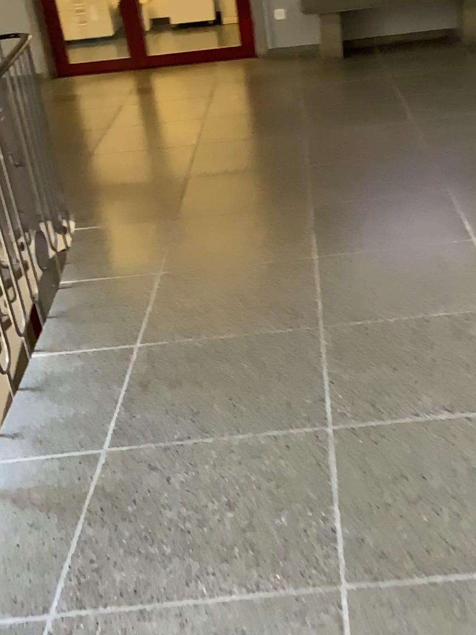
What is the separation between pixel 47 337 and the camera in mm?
3461

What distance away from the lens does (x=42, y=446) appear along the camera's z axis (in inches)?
110

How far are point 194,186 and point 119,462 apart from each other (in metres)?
2.54

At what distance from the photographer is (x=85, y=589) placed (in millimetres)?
2167

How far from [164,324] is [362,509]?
139 cm

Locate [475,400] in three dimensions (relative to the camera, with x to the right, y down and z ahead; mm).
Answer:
(721, 250, 2664)

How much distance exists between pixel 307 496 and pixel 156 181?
9.91 ft

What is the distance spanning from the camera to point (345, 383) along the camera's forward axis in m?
2.87

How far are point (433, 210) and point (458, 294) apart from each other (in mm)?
910

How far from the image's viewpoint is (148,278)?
3867 millimetres

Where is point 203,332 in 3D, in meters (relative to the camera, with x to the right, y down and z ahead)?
(-0.13, 0.06, 3.34)

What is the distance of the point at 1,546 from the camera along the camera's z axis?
236 centimetres

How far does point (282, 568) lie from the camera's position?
7.01ft

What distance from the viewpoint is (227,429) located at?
2730 mm

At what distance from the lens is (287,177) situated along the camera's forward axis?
4.86m

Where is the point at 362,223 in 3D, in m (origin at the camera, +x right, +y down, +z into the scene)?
(0.57, -0.43, 4.10)
